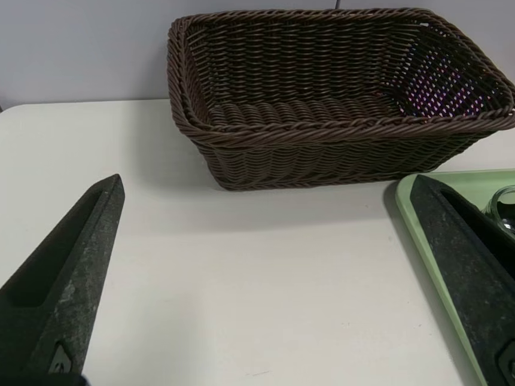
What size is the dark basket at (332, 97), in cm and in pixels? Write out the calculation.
Real span ~ 29.8 cm
Edges: (170, 104), (514, 86)
Span in pixels = sqrt((514 - 170)**2 + (104 - 86)**2) = 344 px
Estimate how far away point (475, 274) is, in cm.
8.7
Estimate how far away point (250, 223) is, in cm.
35.7
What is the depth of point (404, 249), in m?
0.340
